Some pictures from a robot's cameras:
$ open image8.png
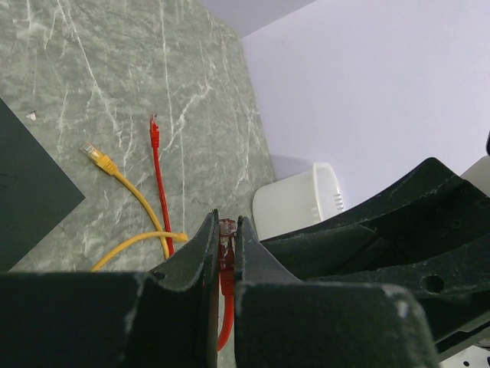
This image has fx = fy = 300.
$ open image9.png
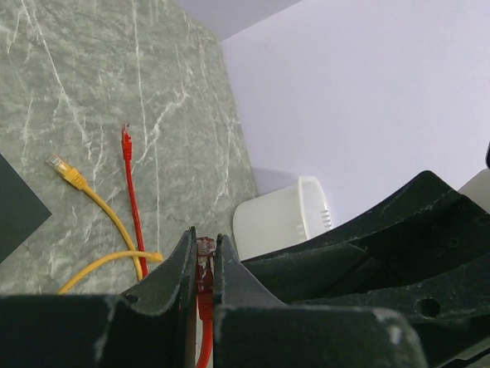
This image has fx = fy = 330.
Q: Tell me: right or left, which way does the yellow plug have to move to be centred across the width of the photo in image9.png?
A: right
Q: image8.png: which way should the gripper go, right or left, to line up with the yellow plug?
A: left
